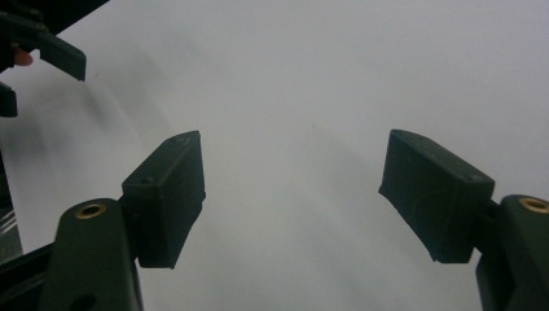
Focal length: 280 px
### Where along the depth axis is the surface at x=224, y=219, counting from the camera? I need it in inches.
7.9 in

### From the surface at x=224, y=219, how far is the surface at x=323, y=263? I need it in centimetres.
7.5 cm

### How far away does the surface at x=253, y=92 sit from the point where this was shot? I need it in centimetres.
25.7 cm

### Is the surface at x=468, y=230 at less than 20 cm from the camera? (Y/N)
Y

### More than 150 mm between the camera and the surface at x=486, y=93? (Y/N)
Y

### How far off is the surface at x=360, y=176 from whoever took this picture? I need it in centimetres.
19.3 cm

